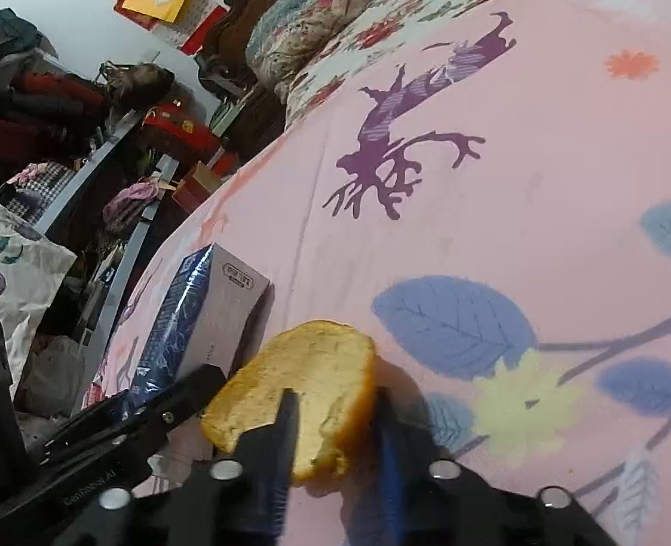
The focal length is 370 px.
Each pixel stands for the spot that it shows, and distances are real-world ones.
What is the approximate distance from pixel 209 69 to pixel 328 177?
2124 mm

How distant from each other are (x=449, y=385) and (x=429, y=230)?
2.96 inches

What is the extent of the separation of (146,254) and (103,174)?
56.1 centimetres

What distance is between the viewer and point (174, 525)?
5.3cm

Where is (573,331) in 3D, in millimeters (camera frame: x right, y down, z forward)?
(71, 15, 92)

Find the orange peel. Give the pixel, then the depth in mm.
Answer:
(305, 386), 116 mm

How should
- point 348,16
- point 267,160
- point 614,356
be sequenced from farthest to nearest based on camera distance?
point 348,16 → point 267,160 → point 614,356

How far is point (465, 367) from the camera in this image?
11.3 centimetres

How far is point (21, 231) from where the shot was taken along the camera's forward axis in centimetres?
81.1

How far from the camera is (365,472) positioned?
0.12 m

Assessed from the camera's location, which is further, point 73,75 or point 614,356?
point 73,75

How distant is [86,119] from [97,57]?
2.245 feet

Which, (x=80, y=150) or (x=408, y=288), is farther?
(x=80, y=150)

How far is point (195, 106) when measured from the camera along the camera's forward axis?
209.0 cm

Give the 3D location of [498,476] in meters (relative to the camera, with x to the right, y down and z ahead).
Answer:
(0.046, 0.056, 0.085)

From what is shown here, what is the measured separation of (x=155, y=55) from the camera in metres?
1.80

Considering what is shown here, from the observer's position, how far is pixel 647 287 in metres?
0.08

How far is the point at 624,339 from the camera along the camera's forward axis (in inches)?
3.11
